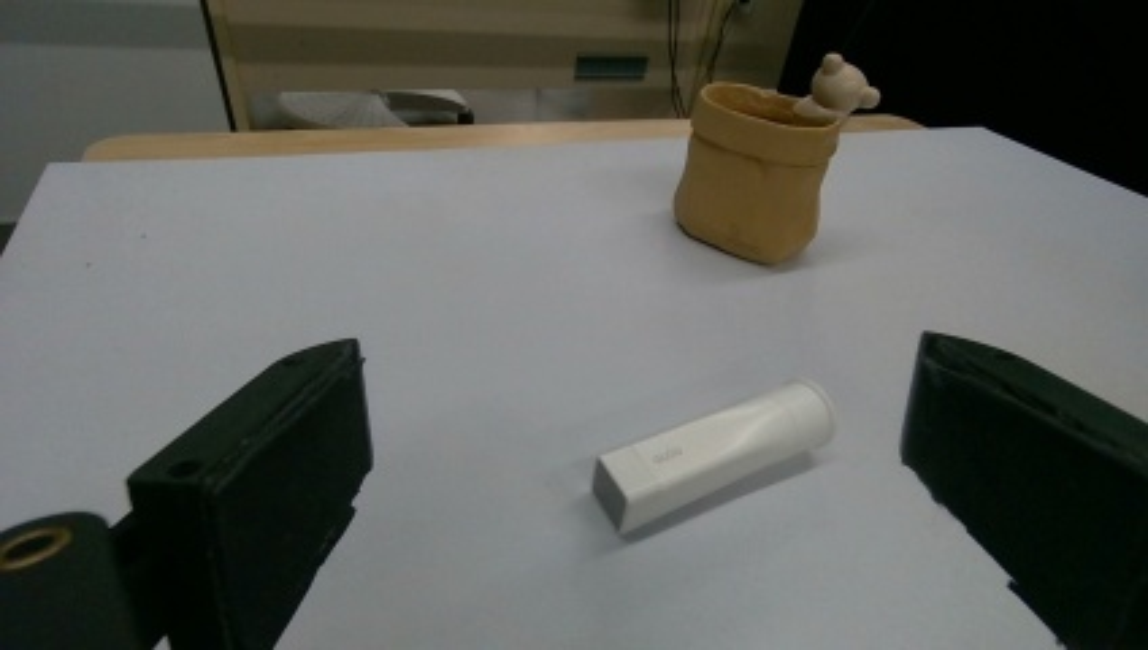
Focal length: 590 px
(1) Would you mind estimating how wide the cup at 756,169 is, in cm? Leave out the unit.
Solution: 7.3
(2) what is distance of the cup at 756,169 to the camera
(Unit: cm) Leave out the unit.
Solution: 30.2
